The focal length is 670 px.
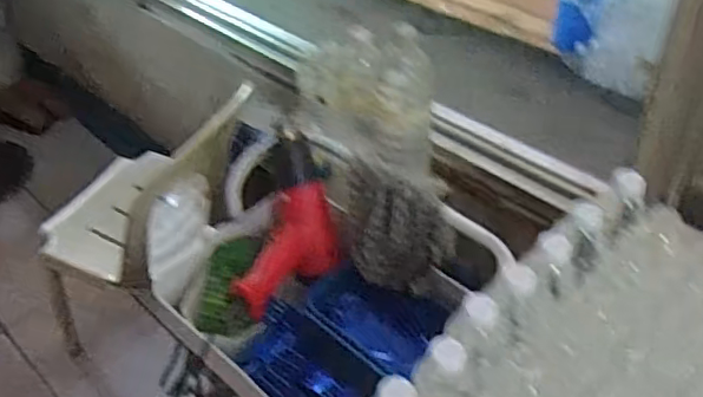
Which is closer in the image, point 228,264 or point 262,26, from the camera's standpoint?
point 228,264

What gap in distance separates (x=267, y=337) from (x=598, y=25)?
1.822 metres

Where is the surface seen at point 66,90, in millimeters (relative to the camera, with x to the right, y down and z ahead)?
(-1002, -380, 2342)

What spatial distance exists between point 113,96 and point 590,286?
6.904 feet

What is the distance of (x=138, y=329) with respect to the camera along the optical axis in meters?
1.640

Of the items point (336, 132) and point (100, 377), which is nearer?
point (336, 132)

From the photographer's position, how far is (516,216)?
104.3cm

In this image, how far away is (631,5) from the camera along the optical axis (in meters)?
2.122

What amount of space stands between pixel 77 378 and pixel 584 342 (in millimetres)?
1453

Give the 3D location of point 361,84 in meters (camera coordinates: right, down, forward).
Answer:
(0.015, -0.176, 1.028)

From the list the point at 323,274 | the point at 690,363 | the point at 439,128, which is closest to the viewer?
the point at 690,363

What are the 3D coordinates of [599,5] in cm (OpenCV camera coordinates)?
(82.3, -63.9, 220.6)

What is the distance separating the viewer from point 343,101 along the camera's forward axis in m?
1.070

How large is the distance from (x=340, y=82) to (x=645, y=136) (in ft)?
1.480

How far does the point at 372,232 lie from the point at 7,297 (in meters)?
1.770

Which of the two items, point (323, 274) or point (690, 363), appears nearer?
point (690, 363)

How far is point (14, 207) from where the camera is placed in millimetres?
2274

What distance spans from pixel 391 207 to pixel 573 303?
1.076 feet

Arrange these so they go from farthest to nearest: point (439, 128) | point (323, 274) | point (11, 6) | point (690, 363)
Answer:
point (11, 6) → point (439, 128) → point (323, 274) → point (690, 363)

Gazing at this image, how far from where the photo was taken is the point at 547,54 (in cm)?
249.8

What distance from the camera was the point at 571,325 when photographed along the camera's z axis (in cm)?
59.1

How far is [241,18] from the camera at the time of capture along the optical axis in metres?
1.613

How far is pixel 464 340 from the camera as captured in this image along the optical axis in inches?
22.18
